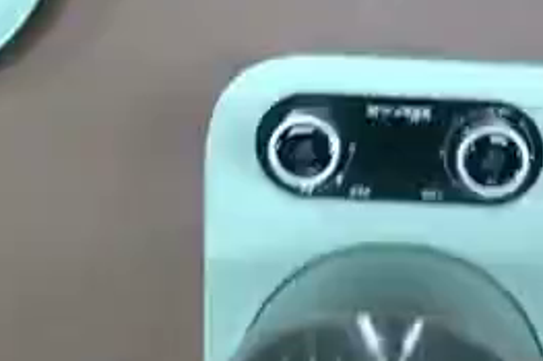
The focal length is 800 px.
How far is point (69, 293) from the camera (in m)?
0.444
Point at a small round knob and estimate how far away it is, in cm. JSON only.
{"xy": [306, 141], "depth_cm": 36.7}
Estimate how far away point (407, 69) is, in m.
0.367
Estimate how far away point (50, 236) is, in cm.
44.0
